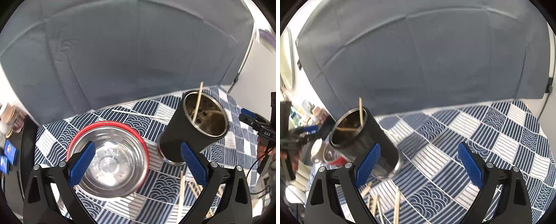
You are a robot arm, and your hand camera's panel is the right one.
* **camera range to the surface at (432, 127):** 32 cm.
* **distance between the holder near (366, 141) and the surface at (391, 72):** 21 cm.
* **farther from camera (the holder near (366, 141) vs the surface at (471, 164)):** The holder near (366, 141).
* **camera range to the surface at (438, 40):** 21 cm.
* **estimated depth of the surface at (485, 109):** 30 cm.
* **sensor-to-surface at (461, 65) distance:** 25 cm.
